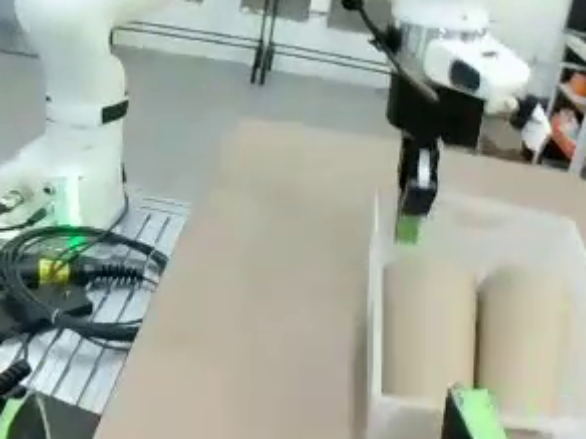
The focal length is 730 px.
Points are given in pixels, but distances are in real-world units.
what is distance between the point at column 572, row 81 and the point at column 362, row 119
3.5 feet.
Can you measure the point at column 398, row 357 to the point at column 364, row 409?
0.2 feet.
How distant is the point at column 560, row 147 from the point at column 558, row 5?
3.8 feet.
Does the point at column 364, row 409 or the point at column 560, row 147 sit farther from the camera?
The point at column 560, row 147.
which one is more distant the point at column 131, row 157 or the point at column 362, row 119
The point at column 362, row 119.
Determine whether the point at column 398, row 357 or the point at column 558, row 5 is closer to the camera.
The point at column 398, row 357.
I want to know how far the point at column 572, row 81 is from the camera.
10.5 feet.
